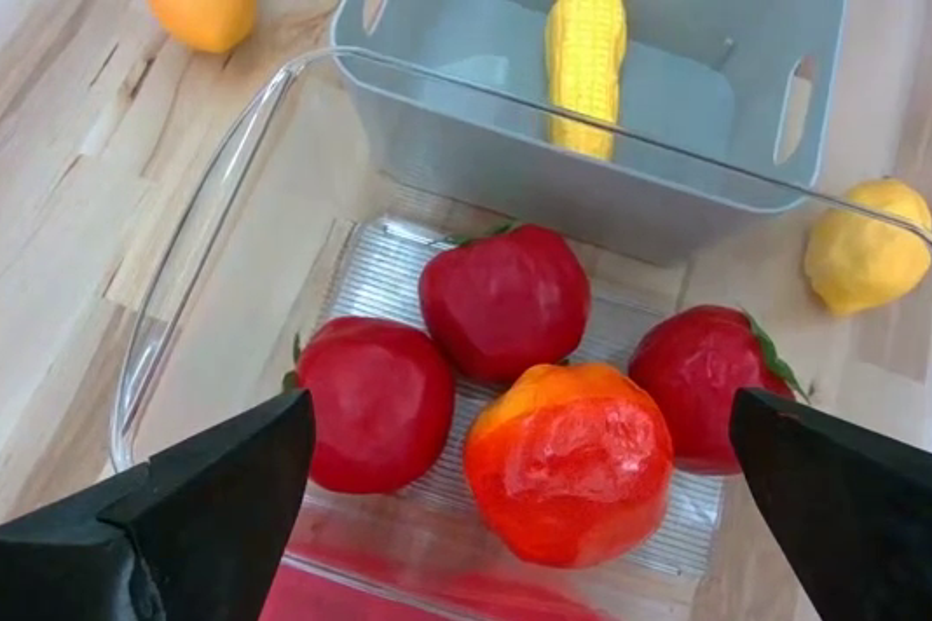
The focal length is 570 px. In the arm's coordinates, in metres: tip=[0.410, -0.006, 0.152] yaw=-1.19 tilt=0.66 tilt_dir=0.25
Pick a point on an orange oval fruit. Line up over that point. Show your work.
Orange oval fruit: pixel (568, 442)
Spot straight below the gripper: (479, 453)
Error right in the picture ≈ 0.028 m
Error up in the picture ≈ 0.003 m
Picture right, in the arm's axes = (cos(yaw), sin(yaw)) = (cos(-1.19), sin(-1.19)) = (0.372, -0.928)
Picture up, in the arm's axes = (-sin(yaw), cos(yaw)) = (0.928, 0.372)
Move = error right × picture right + error up × picture up = 0.028 × (0.372, -0.928) + 0.003 × (0.928, 0.372) = (0.013, -0.025) m
Target = tip + move = (0.410, -0.006) + (0.013, -0.025) = (0.423, -0.031) m
Length of the move = √(0.013² + (-0.025)²) = 0.028 m
Already lined up (within 0.02 m)? 0.028 ≥ 0.02, so no
